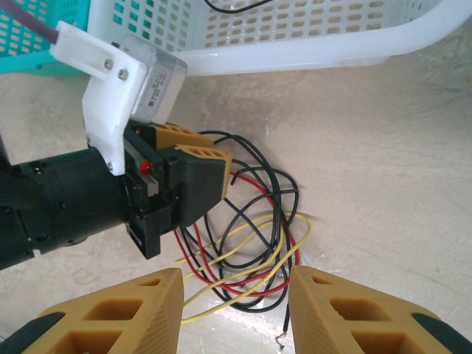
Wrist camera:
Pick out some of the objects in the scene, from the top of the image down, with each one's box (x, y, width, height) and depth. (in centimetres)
1. white plastic basket: [88, 0, 384, 75], 27.0 cm
2. black wire: [181, 131, 118, 182], 27.2 cm

